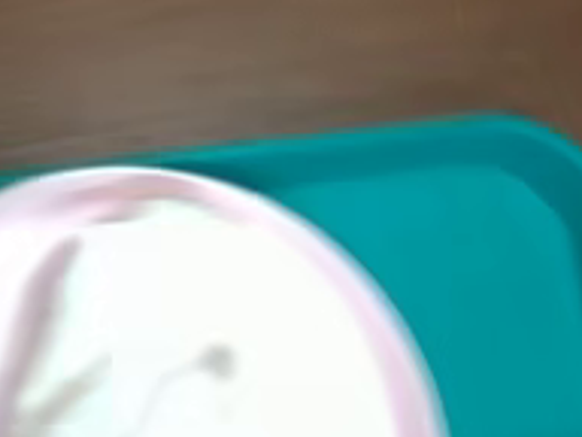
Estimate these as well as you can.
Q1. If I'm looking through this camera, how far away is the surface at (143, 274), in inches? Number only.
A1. 11.8

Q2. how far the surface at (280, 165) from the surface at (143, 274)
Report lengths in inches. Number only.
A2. 2.2

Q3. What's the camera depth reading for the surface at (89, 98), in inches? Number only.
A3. 12.5

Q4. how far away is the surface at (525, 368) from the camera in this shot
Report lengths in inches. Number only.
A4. 13.6

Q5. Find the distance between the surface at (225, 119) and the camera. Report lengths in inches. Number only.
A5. 13.0

